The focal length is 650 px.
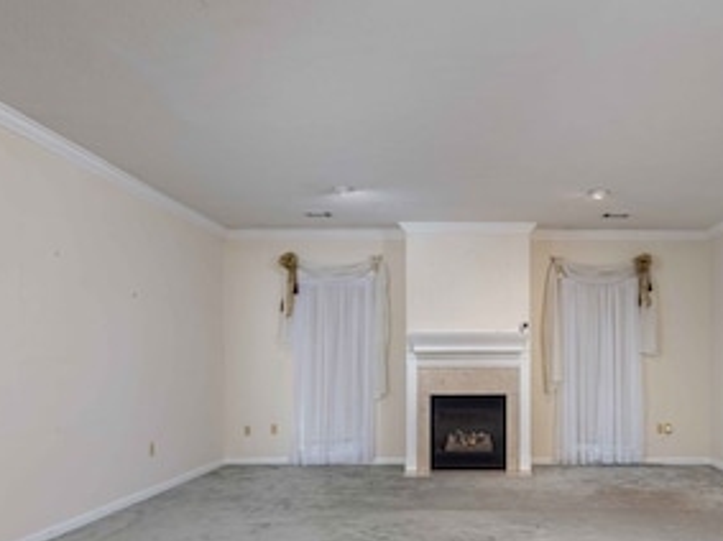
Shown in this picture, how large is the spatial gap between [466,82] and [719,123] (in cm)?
151

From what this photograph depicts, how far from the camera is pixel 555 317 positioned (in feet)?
20.9

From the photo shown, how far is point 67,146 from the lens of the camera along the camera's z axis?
14.5 ft

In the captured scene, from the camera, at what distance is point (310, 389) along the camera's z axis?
261 inches

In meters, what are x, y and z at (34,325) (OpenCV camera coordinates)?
(-1.80, 0.36, 4.09)

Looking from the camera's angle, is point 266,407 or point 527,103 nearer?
point 527,103

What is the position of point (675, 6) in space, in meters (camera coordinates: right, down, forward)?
(1.18, -0.96, 2.37)

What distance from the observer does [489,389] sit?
6.00m

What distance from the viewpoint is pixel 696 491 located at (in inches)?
184

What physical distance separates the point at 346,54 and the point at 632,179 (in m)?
2.58

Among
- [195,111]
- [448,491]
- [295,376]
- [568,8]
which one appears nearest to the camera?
[568,8]

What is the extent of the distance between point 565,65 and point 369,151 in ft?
5.24

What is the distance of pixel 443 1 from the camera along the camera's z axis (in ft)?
8.18

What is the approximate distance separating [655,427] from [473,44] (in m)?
4.86

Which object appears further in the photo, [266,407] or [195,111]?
[266,407]

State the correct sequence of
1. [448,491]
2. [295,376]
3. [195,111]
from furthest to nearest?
[295,376], [448,491], [195,111]

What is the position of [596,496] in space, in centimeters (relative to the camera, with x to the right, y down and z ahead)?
(186, 177, 465)

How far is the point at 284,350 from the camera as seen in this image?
6.81 meters

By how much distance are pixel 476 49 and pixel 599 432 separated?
4.58 m

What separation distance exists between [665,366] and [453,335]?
227 cm

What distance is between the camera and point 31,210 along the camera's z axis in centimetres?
416

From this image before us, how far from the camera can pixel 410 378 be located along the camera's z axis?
6117 millimetres

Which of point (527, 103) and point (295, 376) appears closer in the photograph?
point (527, 103)
